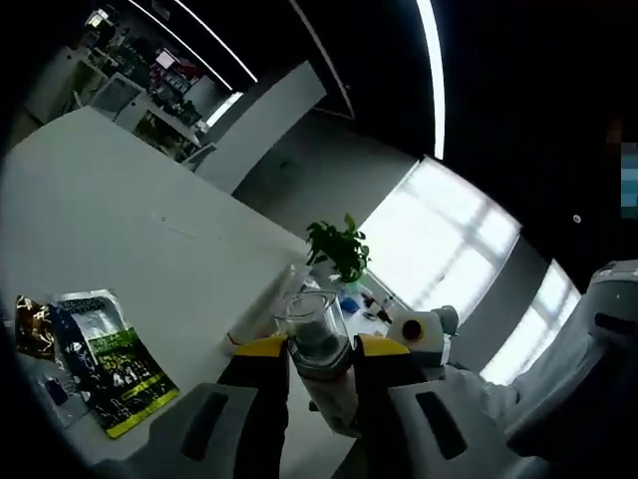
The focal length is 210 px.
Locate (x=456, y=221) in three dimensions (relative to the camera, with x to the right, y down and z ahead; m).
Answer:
(1.691, -0.245, 2.311)

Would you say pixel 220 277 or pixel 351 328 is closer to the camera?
pixel 220 277

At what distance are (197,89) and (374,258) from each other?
6.031 meters

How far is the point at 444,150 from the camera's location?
7.095 ft

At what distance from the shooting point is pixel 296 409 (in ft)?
0.832

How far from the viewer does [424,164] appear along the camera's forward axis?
2.673m

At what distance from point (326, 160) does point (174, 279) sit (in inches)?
127.53

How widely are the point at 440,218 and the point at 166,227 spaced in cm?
275.0

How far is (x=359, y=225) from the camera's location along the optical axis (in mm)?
2733

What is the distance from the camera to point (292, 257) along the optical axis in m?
1.067

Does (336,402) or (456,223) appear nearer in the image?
(336,402)

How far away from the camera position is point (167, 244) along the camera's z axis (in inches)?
13.81

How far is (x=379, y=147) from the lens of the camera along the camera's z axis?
117.33 inches

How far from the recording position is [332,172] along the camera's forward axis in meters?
3.119

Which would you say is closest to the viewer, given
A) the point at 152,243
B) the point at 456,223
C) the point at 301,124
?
the point at 152,243

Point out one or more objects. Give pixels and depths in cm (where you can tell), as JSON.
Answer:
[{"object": "small green potted plant", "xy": [339, 248], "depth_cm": 107.1}, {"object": "broad white worktop", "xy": [130, 220]}, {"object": "clear plastic cap", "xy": [316, 333]}]

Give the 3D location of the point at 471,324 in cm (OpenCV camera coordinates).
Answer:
(169.9, 97.1, 185.6)

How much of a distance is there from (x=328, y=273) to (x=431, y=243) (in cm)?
183.5
